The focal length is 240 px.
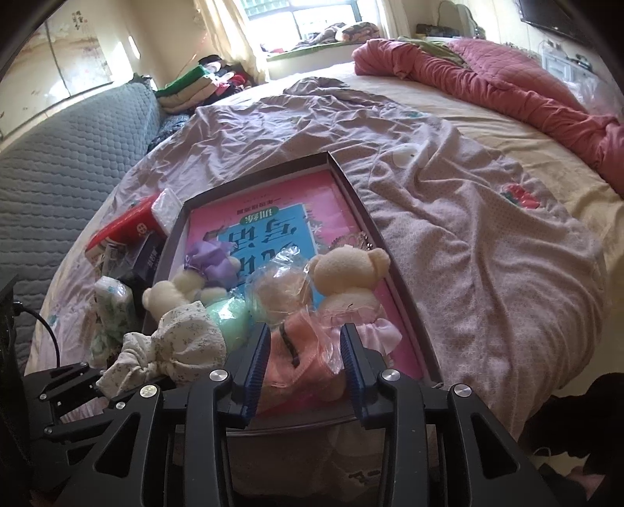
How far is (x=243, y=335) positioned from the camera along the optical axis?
0.555 feet

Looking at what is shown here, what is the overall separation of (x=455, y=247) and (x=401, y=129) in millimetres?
297

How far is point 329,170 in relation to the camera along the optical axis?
0.313m

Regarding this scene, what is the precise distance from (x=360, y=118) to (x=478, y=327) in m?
0.452

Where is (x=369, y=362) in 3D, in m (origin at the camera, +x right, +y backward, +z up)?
(0.024, -0.085, -0.036)

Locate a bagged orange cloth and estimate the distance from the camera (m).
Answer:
(300, 355), 0.120 m

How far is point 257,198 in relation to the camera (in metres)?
0.317

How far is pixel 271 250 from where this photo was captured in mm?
248

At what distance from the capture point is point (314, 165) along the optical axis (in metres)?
0.316

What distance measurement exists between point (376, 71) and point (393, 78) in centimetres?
10.5

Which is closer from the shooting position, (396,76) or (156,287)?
(156,287)

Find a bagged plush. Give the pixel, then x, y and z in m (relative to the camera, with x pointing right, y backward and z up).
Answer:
[281, 291], at (-0.018, -0.163, -0.016)

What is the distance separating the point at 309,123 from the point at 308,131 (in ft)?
0.154

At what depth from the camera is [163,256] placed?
9.82 inches

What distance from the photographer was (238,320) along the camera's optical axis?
176mm

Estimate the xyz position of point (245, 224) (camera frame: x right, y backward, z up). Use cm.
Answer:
(-7.7, -29.1, 5.4)

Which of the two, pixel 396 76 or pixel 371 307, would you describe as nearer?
pixel 371 307

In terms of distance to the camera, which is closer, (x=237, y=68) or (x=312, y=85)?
(x=312, y=85)

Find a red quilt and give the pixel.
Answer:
[487,66]

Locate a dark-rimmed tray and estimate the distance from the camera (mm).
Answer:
[361, 216], 225 mm

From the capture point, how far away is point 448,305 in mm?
162
